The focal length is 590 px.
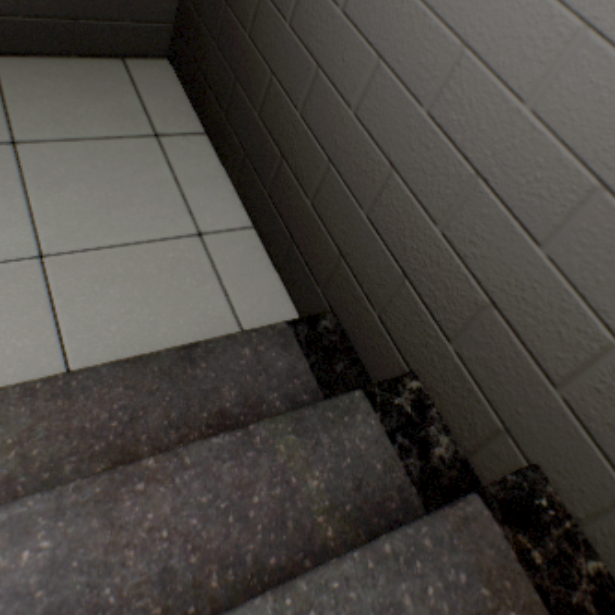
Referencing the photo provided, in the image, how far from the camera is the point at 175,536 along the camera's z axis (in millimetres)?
1082

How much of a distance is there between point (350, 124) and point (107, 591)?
44.0 inches

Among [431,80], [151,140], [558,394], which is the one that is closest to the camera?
[558,394]

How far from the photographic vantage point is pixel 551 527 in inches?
45.0

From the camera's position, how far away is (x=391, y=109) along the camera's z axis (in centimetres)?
133

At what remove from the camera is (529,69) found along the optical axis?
3.32 ft

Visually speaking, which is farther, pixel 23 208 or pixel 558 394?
pixel 23 208

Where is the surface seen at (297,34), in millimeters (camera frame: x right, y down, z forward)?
(-31, -784, 1583)

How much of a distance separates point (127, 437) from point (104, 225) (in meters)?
0.79

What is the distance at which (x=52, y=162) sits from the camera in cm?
190

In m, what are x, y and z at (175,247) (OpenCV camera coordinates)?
(-0.43, -0.20, 1.88)

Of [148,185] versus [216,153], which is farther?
[216,153]

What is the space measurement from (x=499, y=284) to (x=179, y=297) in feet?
3.19

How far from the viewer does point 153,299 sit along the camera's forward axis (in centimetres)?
175

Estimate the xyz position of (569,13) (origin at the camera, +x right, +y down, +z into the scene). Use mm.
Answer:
(430, -486, 925)

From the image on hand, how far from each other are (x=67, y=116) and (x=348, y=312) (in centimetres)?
128

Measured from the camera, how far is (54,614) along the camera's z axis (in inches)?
37.9

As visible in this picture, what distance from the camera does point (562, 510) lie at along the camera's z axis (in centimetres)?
117

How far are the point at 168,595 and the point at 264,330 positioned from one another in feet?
2.33

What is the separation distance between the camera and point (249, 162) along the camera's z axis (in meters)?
1.98

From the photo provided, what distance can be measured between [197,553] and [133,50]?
204 cm

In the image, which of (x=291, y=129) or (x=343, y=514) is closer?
(x=343, y=514)

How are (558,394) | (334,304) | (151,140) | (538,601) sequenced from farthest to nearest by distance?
(151,140), (334,304), (558,394), (538,601)
